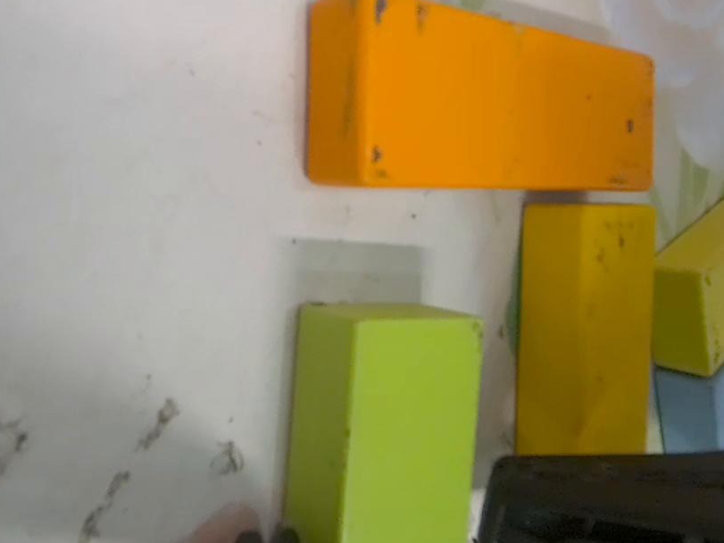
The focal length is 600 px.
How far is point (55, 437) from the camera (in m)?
0.08
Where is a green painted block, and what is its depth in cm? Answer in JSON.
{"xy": [390, 362], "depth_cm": 9.2}
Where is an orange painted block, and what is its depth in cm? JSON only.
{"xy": [455, 97], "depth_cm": 9.8}
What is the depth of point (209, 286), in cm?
9.0
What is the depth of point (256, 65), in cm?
9.3
